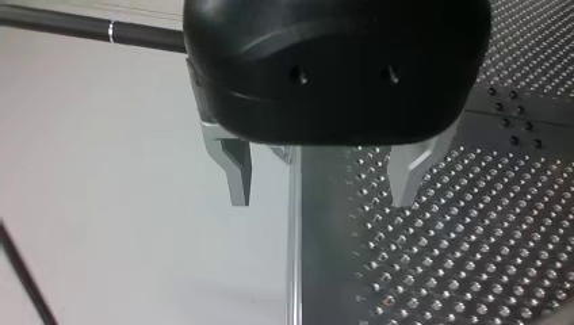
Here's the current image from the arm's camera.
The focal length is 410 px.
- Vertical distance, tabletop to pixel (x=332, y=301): 1.5cm
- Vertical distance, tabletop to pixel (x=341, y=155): 1.8cm
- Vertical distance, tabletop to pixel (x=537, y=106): 1.5cm
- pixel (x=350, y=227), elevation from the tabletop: 1.6cm
